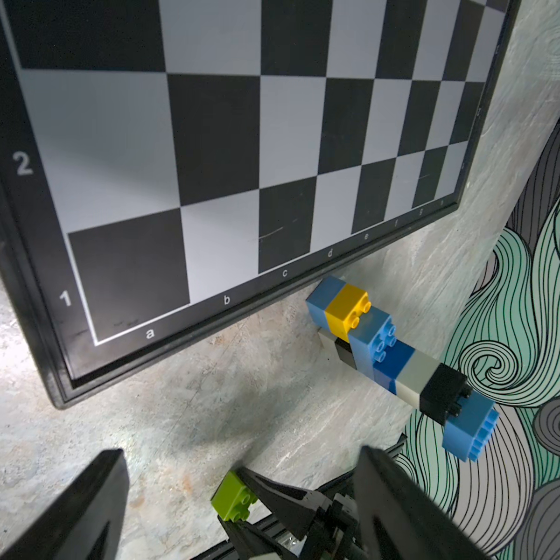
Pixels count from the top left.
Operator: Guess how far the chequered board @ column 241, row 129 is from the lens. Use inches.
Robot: 4.8 inches
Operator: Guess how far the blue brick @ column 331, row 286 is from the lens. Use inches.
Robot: 10.4 inches
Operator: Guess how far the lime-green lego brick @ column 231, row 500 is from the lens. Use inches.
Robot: 10.7 inches
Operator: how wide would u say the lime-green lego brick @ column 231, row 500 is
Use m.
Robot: 0.034 metres
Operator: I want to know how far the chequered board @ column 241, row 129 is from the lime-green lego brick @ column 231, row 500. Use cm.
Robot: 27.7 centimetres
